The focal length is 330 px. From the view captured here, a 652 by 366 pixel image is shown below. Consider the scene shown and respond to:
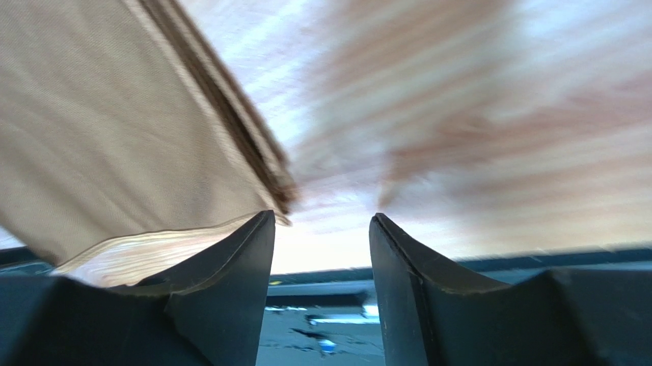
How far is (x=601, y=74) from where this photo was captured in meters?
0.092

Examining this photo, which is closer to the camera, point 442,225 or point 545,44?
point 545,44

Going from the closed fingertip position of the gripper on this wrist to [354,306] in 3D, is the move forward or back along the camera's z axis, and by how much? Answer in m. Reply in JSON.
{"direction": "forward", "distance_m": 0.074}

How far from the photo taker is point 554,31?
0.088 m

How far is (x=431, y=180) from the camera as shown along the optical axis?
0.439 ft

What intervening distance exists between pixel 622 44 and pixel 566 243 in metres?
0.082

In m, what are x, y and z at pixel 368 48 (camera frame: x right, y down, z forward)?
(0.015, -0.043, 0.105)

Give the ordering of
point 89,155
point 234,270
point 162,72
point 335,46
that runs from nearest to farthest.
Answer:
point 234,270
point 335,46
point 162,72
point 89,155

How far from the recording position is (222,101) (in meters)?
0.138

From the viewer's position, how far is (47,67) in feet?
0.504

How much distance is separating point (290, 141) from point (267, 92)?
23 millimetres

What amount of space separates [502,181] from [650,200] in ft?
0.153

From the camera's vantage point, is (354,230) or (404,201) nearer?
(404,201)

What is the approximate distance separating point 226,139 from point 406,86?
8.3 centimetres

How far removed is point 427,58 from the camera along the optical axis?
4.03 inches

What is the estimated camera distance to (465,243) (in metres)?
0.152

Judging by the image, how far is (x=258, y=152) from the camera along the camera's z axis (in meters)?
0.152

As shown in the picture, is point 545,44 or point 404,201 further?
point 404,201

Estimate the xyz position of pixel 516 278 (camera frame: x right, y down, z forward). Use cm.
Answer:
(9.5, 4.7, 15.9)

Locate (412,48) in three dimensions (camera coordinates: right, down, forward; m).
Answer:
(0.028, -0.042, 0.102)

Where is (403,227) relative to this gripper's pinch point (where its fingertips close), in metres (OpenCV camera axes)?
(0.040, 0.005, 0.008)

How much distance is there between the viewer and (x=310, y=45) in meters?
0.110

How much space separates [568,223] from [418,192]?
0.191ft

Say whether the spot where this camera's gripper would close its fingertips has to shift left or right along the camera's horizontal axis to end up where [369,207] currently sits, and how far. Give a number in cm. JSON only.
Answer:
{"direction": "right", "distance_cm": 2.3}

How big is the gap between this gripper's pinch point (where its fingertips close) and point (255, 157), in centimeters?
4.2

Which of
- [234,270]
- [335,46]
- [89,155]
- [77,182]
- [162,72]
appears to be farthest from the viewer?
[77,182]

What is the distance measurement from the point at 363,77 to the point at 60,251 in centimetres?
30.1
